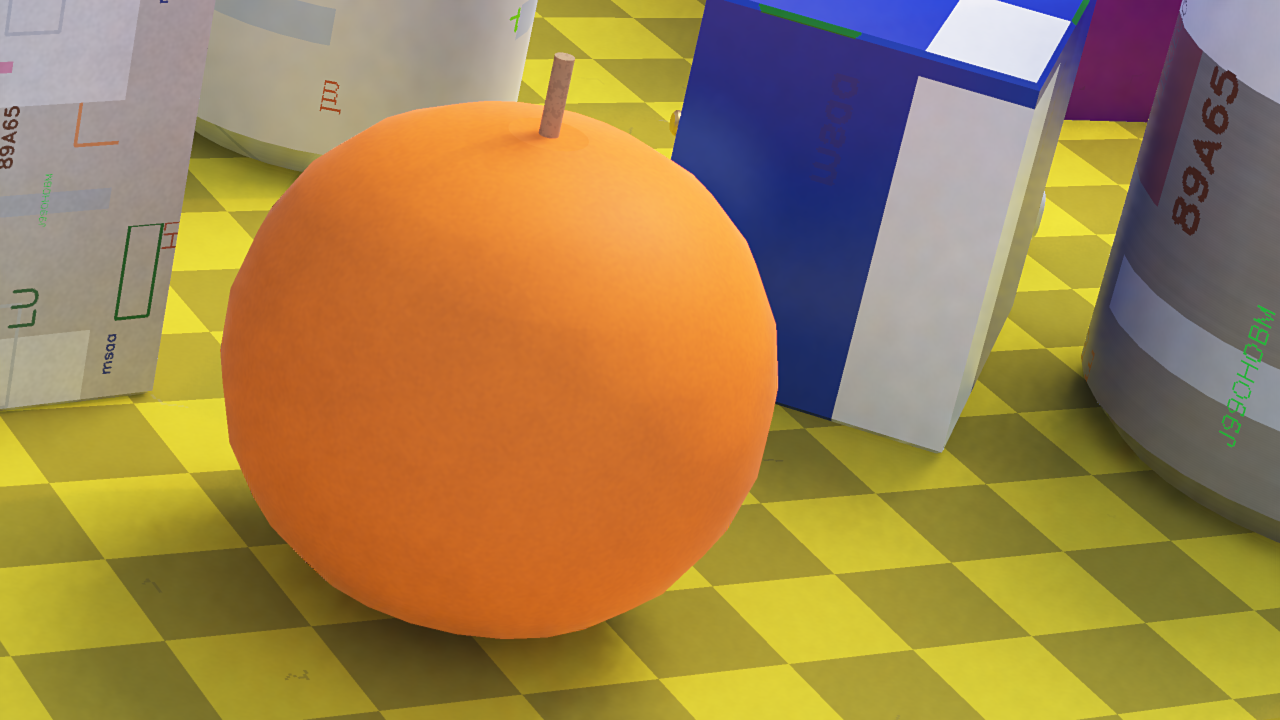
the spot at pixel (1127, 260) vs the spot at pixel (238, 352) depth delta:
4 inches
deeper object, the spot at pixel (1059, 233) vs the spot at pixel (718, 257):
the spot at pixel (1059, 233)
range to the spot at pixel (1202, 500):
20 inches
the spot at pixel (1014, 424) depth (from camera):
21 inches
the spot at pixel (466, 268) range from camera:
16 inches
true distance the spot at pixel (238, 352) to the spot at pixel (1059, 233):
9 inches
